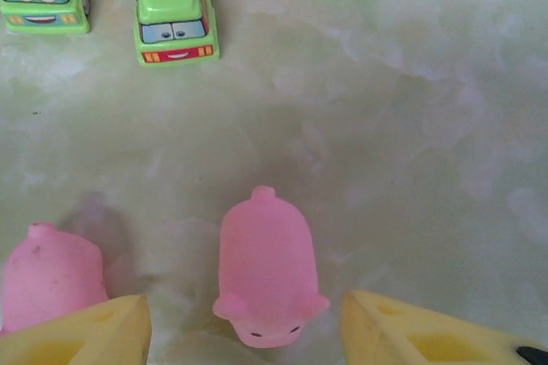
- side shift to align with the pink pig at (268, 269): 0.3 in right
- remaining fingertip advance to the pink pig at (268, 269): 0.7 in
